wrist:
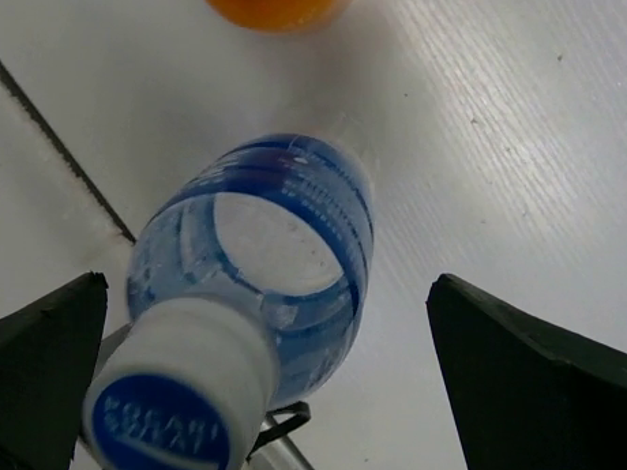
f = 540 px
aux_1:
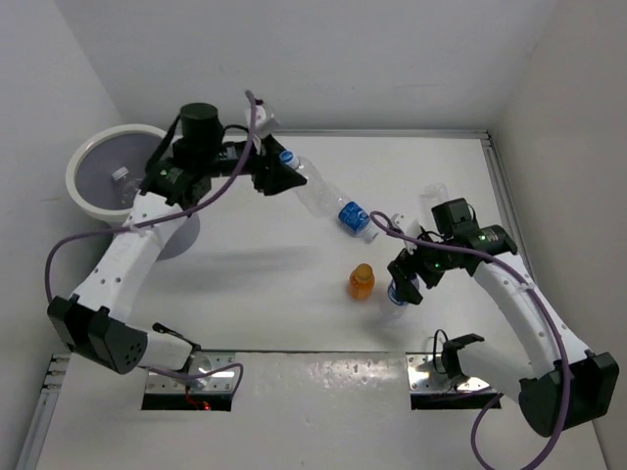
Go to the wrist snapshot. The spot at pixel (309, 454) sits 34.5 centimeters from the camera.
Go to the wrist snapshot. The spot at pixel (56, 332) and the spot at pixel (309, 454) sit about 26.5 centimeters from each other.
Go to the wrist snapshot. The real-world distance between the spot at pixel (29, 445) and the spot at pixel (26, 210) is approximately 24.0 centimeters.
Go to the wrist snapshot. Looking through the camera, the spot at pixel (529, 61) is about 25.1 centimeters away.
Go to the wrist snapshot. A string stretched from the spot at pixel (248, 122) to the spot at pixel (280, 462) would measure 21.4 centimeters.
